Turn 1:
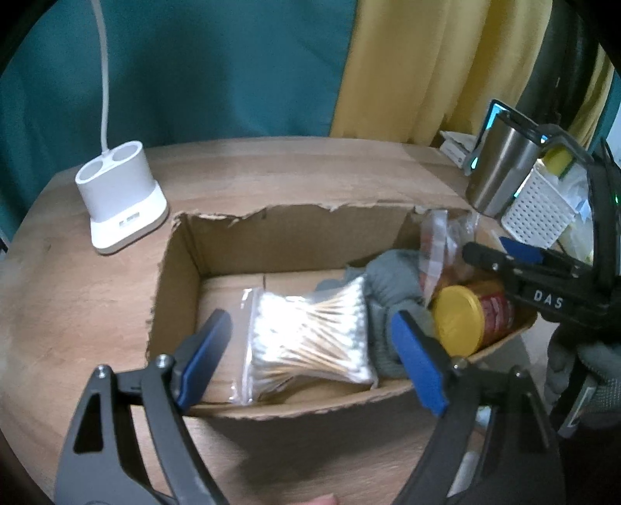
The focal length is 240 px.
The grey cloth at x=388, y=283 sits one hundred sixty-two millimetres from the camera.
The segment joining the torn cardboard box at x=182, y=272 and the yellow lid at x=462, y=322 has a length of one hundred ninety-six millimetres.
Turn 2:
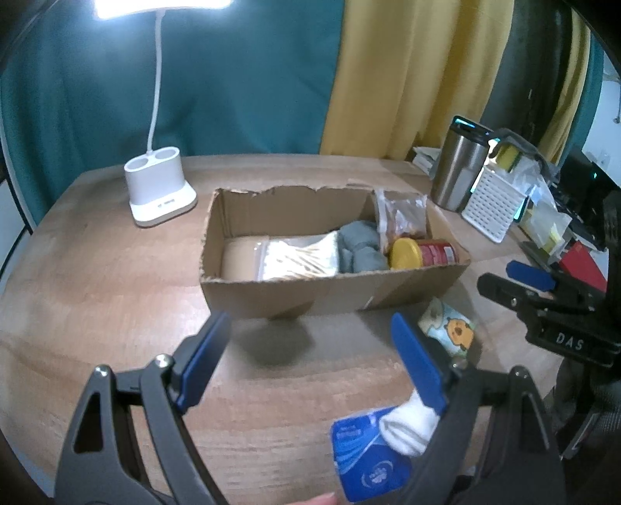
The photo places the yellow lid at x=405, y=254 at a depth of two hundred twenty-six millimetres.
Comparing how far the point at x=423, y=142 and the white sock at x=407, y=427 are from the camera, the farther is the point at x=423, y=142.
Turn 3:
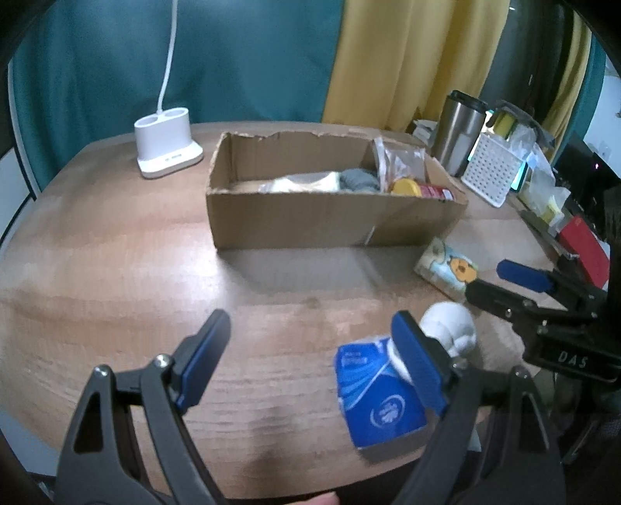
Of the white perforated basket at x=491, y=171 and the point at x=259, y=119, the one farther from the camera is the point at x=259, y=119.
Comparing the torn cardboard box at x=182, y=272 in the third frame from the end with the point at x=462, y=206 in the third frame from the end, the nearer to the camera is the torn cardboard box at x=182, y=272 in the third frame from the end.
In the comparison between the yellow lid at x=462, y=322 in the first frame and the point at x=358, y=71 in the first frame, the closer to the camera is the yellow lid at x=462, y=322 in the first frame.
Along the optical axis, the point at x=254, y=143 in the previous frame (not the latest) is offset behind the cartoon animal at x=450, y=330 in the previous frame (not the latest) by two hundred sixty-one millimetres.
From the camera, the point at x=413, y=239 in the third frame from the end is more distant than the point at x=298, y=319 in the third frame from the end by forty-nine millimetres.
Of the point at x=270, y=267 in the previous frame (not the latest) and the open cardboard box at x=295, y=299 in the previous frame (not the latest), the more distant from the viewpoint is the point at x=270, y=267 in the previous frame (not the latest).
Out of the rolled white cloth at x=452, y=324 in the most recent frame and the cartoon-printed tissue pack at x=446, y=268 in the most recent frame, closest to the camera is the rolled white cloth.
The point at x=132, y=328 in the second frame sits one hundred seventy-five millimetres from the camera.
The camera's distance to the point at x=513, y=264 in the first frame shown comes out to one hundred fifteen millimetres.
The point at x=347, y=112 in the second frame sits four hundred twenty-six millimetres from the camera.
